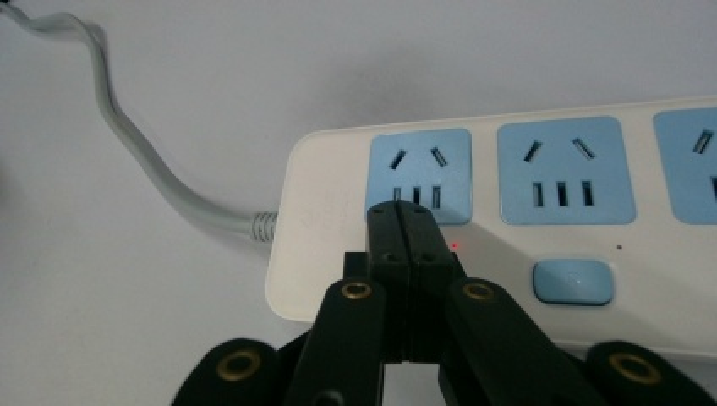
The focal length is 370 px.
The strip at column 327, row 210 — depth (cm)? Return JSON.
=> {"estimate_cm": 12.5}
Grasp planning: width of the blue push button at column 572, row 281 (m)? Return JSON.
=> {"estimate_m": 0.012}
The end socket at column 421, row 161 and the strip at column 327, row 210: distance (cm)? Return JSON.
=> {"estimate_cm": 3.6}
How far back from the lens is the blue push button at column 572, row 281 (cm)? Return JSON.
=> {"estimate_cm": 9.4}
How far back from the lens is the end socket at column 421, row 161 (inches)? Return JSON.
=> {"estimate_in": 4.8}
